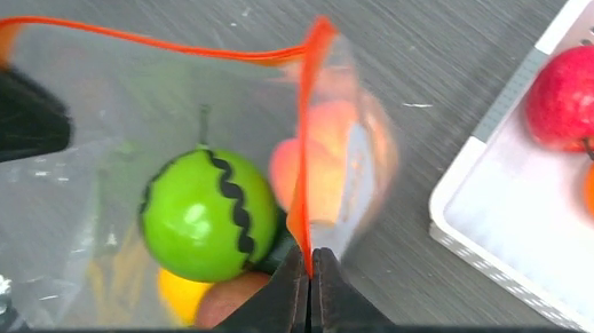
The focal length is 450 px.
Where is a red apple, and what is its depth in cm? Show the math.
Location: (588, 98)
Edges: (582, 46), (592, 149)
Apparent span = sqrt((592 - 582)**2 + (149 - 46)**2) = 103 px
True span ~ 7.5 cm
Depth = focal length * true span / apparent span = 450 * 7.5 / 103 = 32.8 cm
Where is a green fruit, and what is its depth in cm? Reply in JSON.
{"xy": [210, 207], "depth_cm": 22.5}
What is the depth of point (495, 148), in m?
0.376
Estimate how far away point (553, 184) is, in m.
0.365
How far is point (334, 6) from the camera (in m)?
0.421
